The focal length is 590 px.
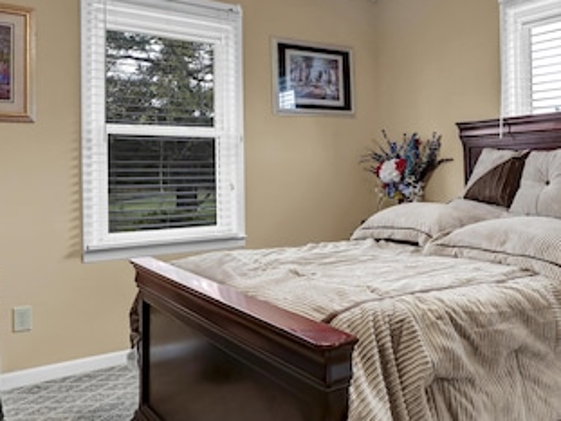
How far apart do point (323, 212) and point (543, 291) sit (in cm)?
270

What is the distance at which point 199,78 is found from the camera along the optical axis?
4.04 m

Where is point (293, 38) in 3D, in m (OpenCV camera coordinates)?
(0.11, -1.26, 4.31)

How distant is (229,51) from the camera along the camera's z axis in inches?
160

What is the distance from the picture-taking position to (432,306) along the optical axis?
5.50 feet

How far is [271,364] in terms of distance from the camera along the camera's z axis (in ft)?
5.23

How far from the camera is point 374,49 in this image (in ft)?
15.4

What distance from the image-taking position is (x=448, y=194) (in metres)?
4.04

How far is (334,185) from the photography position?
4557 millimetres

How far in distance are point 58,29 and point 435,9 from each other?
244 centimetres

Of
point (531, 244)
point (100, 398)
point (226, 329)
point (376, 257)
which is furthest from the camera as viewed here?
point (100, 398)

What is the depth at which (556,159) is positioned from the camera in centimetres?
295

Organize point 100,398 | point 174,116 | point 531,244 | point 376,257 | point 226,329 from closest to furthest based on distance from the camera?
point 226,329, point 531,244, point 376,257, point 100,398, point 174,116

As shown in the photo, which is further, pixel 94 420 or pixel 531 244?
pixel 94 420

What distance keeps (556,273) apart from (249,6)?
116 inches

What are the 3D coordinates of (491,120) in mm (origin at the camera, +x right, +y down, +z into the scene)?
(1359, -580, 3584)

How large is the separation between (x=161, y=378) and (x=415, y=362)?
4.26 ft

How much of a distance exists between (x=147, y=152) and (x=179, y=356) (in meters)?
1.91

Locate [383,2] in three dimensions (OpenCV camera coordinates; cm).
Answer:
(84, -169, 461)

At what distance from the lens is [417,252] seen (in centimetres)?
284

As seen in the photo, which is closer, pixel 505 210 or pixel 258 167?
pixel 505 210

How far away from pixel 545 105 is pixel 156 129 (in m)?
2.45

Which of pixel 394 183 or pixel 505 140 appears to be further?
pixel 394 183
